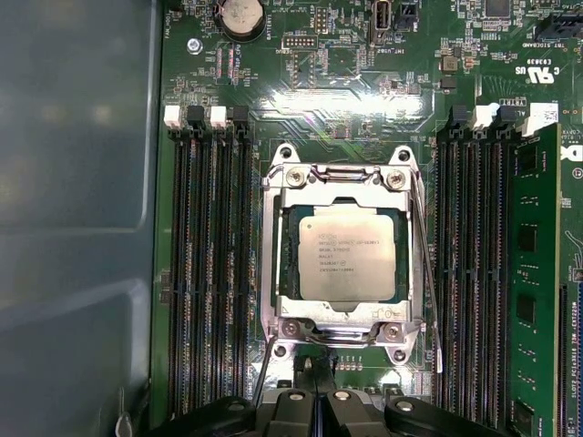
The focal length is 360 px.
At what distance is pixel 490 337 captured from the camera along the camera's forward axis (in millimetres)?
166

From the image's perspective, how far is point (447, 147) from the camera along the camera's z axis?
0.553 feet

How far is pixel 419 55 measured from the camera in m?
0.174

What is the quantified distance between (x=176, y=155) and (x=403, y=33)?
0.125 m

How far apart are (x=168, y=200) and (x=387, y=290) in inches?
4.36

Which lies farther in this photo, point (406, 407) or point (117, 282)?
point (117, 282)

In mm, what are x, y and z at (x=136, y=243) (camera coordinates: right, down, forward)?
(-70, 9, 162)

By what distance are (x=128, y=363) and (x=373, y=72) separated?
18.0cm

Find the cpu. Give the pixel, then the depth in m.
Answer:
[350,253], 0.163 m

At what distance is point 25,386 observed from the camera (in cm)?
10.1

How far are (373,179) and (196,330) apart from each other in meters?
0.110

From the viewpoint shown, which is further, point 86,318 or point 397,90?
point 397,90

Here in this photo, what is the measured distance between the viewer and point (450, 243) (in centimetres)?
16.8

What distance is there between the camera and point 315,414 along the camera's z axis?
0.346ft

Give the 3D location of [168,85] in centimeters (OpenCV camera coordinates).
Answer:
(-6.0, -6.8, 17.7)

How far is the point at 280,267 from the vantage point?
17.1cm

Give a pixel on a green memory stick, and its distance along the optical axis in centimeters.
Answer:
(533, 274), 14.9 centimeters

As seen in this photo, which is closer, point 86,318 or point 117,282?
point 86,318

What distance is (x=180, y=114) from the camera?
16.1 centimetres
